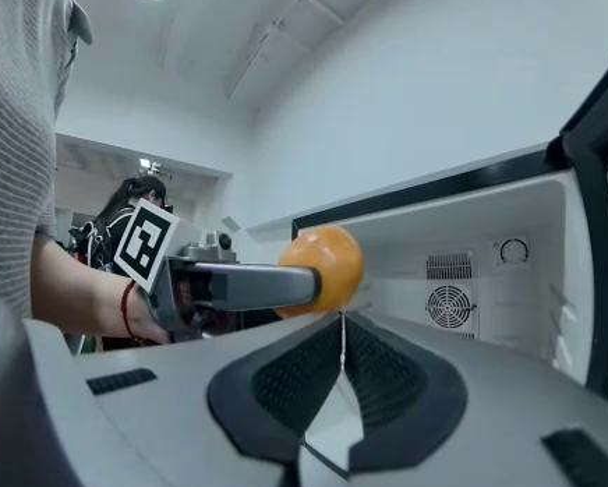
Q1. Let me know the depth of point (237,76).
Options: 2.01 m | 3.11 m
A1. 2.01 m

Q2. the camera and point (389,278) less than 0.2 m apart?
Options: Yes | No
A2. No

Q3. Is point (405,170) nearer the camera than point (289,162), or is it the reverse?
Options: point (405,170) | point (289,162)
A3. point (405,170)

